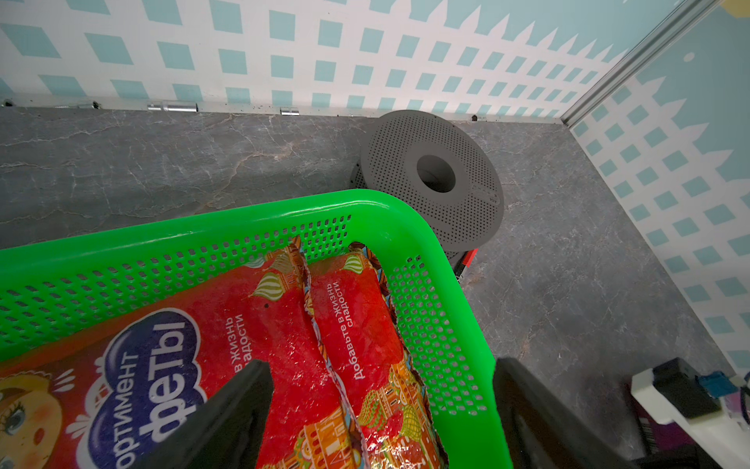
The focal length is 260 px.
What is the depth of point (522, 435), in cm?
7.5
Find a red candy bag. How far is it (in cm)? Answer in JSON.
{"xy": [347, 301], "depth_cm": 23.7}
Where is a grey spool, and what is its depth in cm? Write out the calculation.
Position in the image: (423, 162)
Endpoints: (368, 128), (497, 228)
Size in the image = √((497 - 368)² + (228 - 128)²) = 163 px
True size ≈ 19.4 cm
Depth = focal length · true size / size in the image = 260 · 19.4 / 163 = 30.9 cm
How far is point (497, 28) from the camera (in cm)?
41.2
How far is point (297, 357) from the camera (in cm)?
18.8
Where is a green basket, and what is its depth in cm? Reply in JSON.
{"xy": [79, 280], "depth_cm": 16.6}
